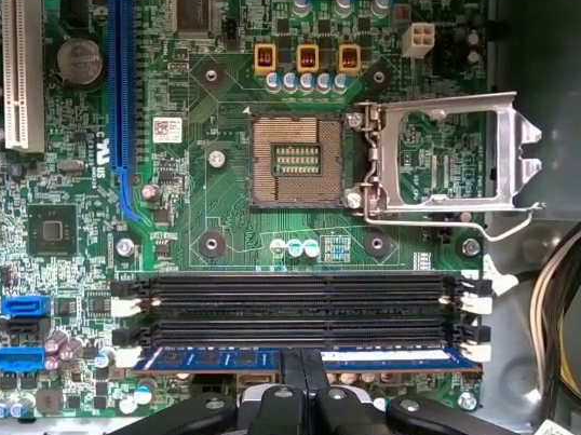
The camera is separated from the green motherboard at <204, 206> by 19.1 cm.
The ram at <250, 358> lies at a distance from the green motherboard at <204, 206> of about 6.9 cm.
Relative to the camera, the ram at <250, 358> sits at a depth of 17.6 cm.
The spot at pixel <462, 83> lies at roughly 19.8 cm from the camera.
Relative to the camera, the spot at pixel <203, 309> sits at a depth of 18.7 cm.
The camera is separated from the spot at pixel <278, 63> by 19.2 cm.
